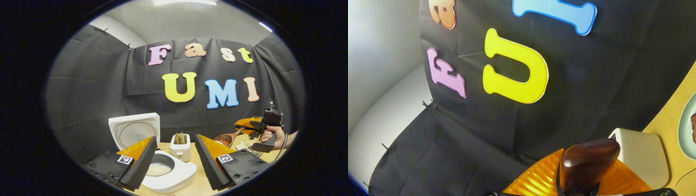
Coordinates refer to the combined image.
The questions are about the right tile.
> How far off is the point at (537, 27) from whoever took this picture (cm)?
53.6
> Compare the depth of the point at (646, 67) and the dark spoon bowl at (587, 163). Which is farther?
point at (646, 67)
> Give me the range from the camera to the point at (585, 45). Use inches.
19.3
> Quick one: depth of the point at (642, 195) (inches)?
2.3
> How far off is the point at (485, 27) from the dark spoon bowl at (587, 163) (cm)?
67.8
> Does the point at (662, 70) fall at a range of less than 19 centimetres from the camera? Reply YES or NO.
NO
